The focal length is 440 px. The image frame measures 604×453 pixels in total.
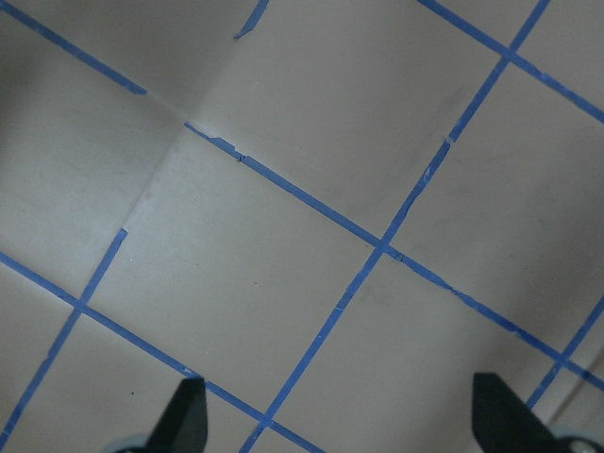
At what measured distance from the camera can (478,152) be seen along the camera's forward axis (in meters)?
0.465

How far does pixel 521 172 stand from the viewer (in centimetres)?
46.6

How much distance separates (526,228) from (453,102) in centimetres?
15.6

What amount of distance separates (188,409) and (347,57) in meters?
0.414

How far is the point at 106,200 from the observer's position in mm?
482

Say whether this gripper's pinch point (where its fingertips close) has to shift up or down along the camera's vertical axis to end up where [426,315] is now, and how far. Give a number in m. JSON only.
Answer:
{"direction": "down", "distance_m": 0.041}

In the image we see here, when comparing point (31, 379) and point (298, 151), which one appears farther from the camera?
point (31, 379)

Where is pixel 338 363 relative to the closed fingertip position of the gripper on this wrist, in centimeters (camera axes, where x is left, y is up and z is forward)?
(-2.7, -9.6, 33.2)

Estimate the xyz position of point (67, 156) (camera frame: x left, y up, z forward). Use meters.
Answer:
(0.258, 0.077, 0.479)

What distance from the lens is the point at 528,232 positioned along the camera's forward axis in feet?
1.548

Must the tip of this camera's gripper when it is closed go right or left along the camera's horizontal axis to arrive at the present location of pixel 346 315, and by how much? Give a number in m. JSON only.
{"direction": "right", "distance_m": 0.036}

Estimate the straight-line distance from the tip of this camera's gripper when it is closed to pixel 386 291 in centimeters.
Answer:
33.2

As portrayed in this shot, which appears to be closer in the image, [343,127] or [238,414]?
[343,127]

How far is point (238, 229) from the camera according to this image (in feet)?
1.578

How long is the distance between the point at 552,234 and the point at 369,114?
0.772 ft

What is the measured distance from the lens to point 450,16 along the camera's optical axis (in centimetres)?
45.3

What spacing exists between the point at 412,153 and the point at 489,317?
0.652ft

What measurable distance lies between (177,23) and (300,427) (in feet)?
1.519

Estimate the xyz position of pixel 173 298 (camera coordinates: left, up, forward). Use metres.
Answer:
(0.146, -0.081, 0.491)

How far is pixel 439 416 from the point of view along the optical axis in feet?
1.620

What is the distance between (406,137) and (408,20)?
0.120 meters

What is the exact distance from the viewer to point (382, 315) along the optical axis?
48.5 centimetres

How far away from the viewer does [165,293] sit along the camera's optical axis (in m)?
0.490

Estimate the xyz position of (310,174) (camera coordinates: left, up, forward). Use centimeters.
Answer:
(-0.7, 5.7, 47.3)
